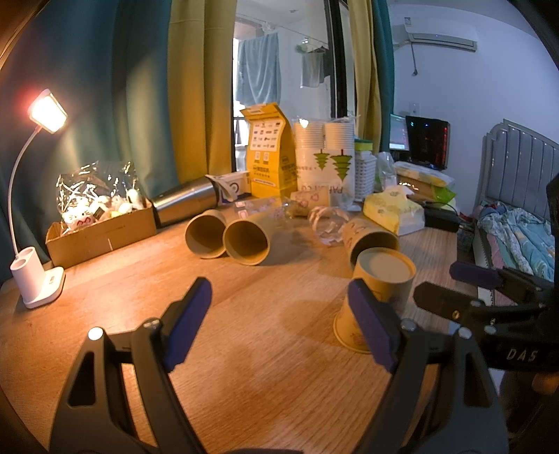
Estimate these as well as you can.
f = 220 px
I want to know how far the surface at <332, 167> is from the camera.
A. 783mm
B. 468mm
Answer:
B
Tell me how far into the scene the surface at <263, 398> sits, measured from the camera.
A. 602mm
B. 280mm
C. 61mm
D. 131mm
Answer:
D
What's the camera's distance to the surface at <454, 166>?
A. 1530mm
B. 2318mm
Answer:
A
dist the surface at <425, 324> to the surface at <263, 398>?
A. 189mm
B. 90mm
C. 130mm
Answer:
A
Can you estimate how far the surface at <454, 166> is from the surface at <246, 63>?
A. 10232mm
B. 2159mm
C. 22276mm
D. 4700mm
Answer:
B
From this vantage point, how far off is the surface at <425, 324>?
A. 182mm
B. 303mm
C. 504mm
D. 839mm
Answer:
A
how much farther is the surface at <257, 63> compared to the surface at <159, 280>
A. 1068mm
B. 2285mm
Answer:
A
Estimate the distance from the camera to the surface at <246, 63>.
A. 1381mm
B. 689mm
Answer:
A
